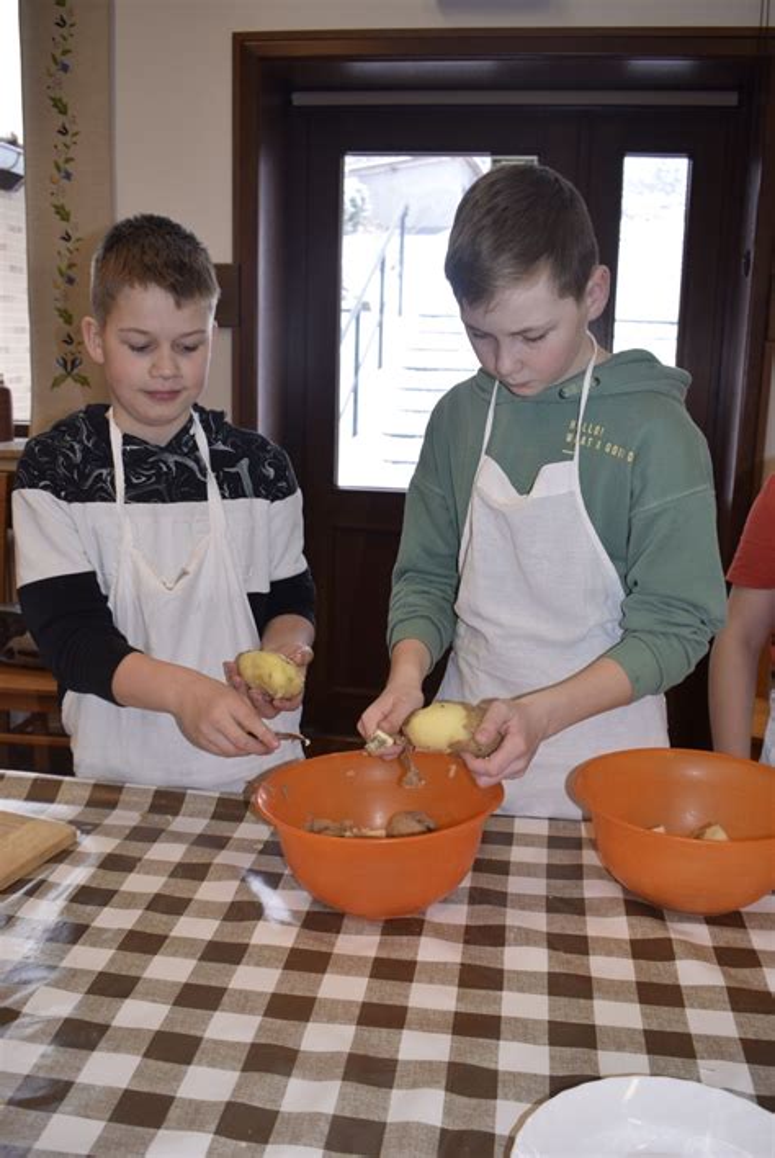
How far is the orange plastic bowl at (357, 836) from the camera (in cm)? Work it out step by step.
Endpoints: (251, 800), (503, 800)
Physical size ≈ 26.1 cm
Size in pixels = 503 − 251 = 252 px
Focal length ≈ 1070 px
Distance from the camera = focal length × physical size ÷ size in pixels = 1070 × 26.1 ÷ 252 = 110.8 cm
